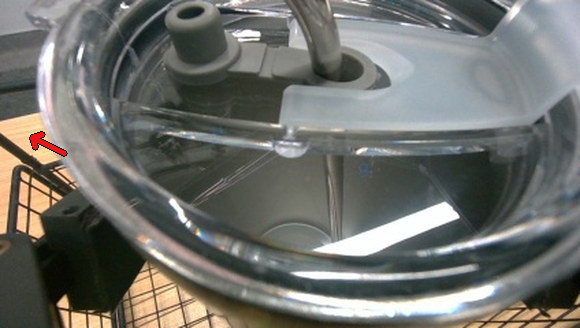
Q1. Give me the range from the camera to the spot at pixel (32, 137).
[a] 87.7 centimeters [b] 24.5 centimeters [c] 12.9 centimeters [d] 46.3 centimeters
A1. [b]

